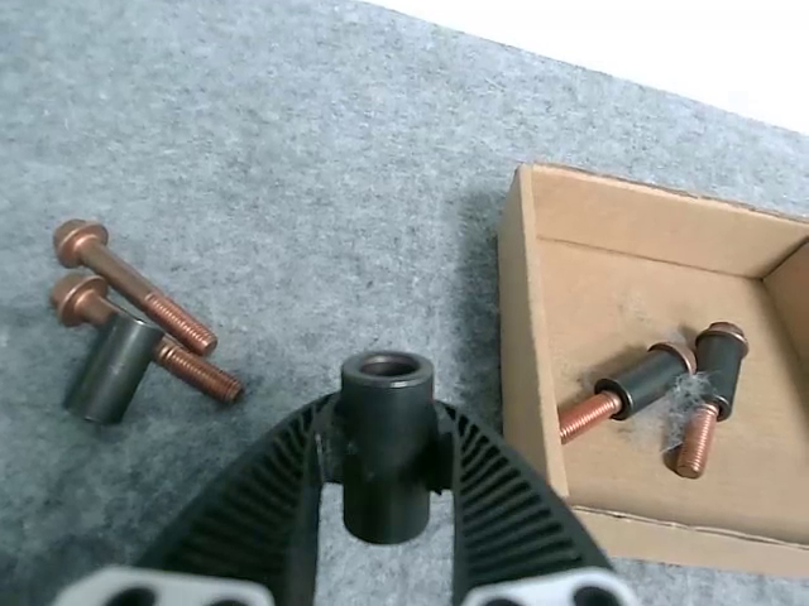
Where should a highlight box go to cover the bolt located at column 80, row 240, right or left? -> left
If you push the bolt located at column 80, row 240 toward the centre of the photo, on which side of it are you, right or left? -> left
From the middle of the image, which direction, left or right, should a sideways sweep go so that it reaches the border having never met the box located at column 616, row 265? -> left
